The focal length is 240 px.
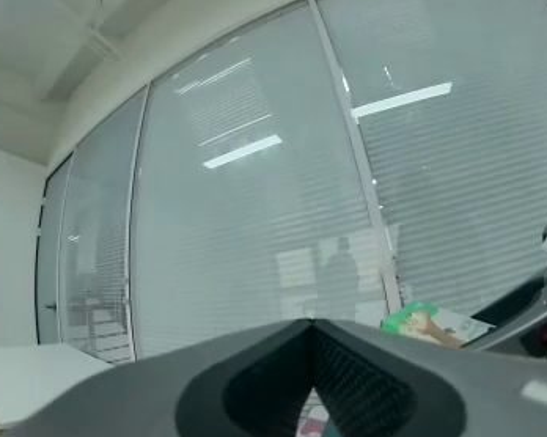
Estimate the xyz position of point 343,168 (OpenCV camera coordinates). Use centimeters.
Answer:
(19.8, -14.1, 64.3)

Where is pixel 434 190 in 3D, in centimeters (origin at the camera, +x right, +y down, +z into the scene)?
(41.0, -6.7, 52.0)

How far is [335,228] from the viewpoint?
2.060 feet

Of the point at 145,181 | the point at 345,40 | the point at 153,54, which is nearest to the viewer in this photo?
the point at 345,40

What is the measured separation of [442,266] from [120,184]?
1.406 metres

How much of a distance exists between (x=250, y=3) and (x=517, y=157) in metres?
1.410

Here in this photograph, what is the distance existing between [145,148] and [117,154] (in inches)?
11.12

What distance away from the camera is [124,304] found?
96.3 cm

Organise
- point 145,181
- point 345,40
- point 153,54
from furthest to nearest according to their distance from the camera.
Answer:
1. point 153,54
2. point 145,181
3. point 345,40

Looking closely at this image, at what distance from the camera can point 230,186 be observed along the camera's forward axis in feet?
2.677

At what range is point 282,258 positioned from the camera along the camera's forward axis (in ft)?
2.249

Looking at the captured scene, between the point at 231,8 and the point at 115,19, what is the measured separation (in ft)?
4.842

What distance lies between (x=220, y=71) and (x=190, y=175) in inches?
20.07

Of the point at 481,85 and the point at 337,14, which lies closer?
the point at 481,85

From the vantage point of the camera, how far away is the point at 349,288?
0.587 metres

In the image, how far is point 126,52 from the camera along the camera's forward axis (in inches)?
63.94

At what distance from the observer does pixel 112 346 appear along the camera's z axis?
38.47 inches

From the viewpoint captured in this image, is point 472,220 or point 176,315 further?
point 176,315

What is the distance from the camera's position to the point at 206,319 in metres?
0.769

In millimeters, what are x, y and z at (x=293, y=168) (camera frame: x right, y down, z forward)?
(59, -153, 718)

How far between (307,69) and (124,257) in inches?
43.10

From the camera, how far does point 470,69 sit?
49.3 cm

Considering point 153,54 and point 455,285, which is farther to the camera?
point 153,54
